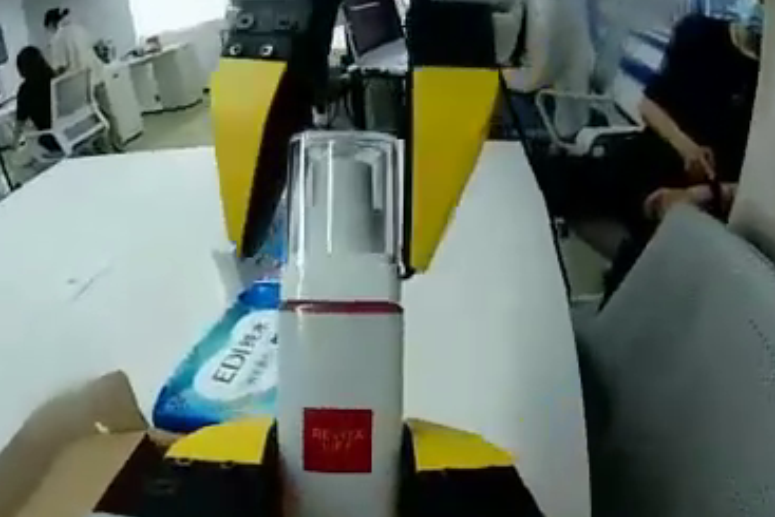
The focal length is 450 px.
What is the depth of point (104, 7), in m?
4.43
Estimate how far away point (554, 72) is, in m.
1.56
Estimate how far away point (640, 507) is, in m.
0.21
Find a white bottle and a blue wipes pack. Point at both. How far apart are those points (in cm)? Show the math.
White bottle: at (338, 418), depth ≈ 8.8 cm
Blue wipes pack: at (227, 361), depth ≈ 33.0 cm
Offset across the image ≈ 11.5 cm
Depth offset = 33.0 - 8.8 = 24.2 cm
Total distance = √(offset across the image² + depth offset²) = √(11.5² + 24.2²) = 26.8 cm
